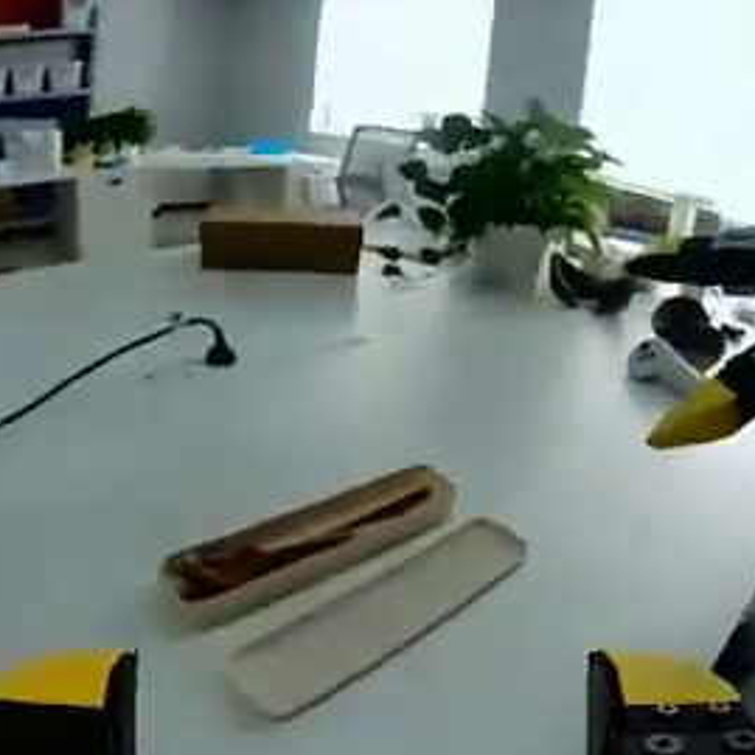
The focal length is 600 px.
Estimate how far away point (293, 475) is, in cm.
50.8
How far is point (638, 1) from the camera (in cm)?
219.7
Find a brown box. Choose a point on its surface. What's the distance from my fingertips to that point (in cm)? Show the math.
Where the fingertips would meet: pixel (369, 615), depth ~ 12.4 cm
Brown box: pixel (239, 237), depth ~ 102.9 cm
Ahead = object depth - fingertip depth = 102.9 - 12.4 = 90.5 cm
Right of the fingertips ~ -25.3 cm
Down from the fingertips ~ -31.9 cm
Distance = sqrt(ahead**2 + right**2 + down**2) = sqrt(90.5**2 + (-25.3)**2 + (-31.9)**2) = 99.2 cm
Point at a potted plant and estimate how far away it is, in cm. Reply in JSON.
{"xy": [512, 189], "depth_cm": 103.5}
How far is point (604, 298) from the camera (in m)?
1.062
